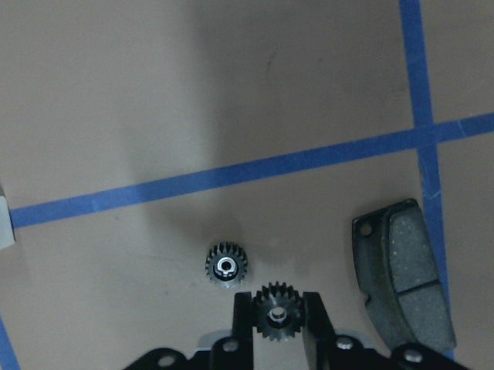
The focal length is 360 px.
Width of the small black bearing gear near 227,258 please. Use m.
0.021 m.

What's the z-distance of the small black bearing gear near 227,258 from the camera in m?
0.183 m.

